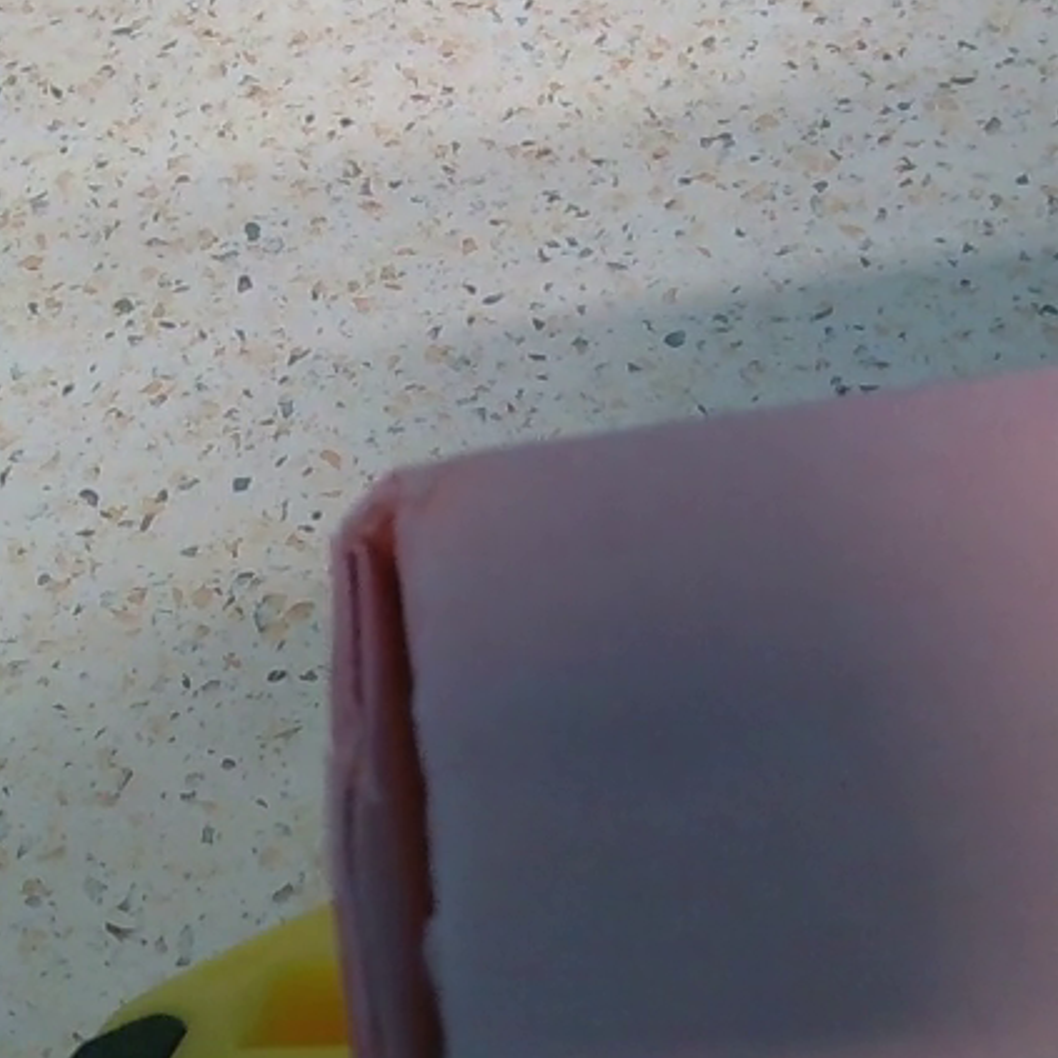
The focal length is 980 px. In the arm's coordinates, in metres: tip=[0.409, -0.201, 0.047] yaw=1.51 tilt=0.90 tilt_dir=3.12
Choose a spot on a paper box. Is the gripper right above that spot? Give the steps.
Paper box: at (834, 761)
Going straight down, the gripper lands at: (520, 916)
Gap right in the picture ≈ 0.016 m
Gap up in the picture ≈ 0.000 m
Picture right, in the arm's axes = (cos(yaw), sin(yaw)) = (cos(1.51), sin(1.51)) = (0.061, 0.998)
Picture up, in the arm's axes = (-sin(yaw), cos(yaw)) = (-0.998, 0.061)
Move = gap right * picture right + gap up * picture up = 0.016 * (0.061, 0.998) + 0.000 * (-0.998, 0.061) = (0.001, 0.016) m
Goal = tip + move = (0.409, -0.201) + (0.001, 0.016) = (0.410, -0.185) m
Distance to move = sqrt(0.001^2 + 0.016^2) = 0.016 m
Lined up (within 0.02 m)? 0.016 < 0.02, so yes
